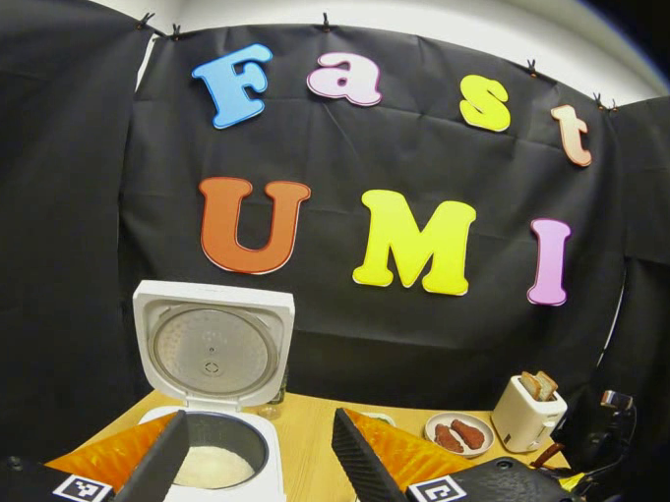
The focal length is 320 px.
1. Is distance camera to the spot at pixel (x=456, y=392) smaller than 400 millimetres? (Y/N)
N
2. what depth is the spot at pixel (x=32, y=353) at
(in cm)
Somewhere near 46.7 centimetres.
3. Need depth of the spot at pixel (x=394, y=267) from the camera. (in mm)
Roughly 842 millimetres.
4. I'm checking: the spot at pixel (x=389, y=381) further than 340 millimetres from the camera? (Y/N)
Y
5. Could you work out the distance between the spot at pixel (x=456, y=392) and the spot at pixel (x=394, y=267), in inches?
Looks like 20.0 inches.
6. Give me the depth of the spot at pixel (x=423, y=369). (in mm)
Somewhere near 852 millimetres.
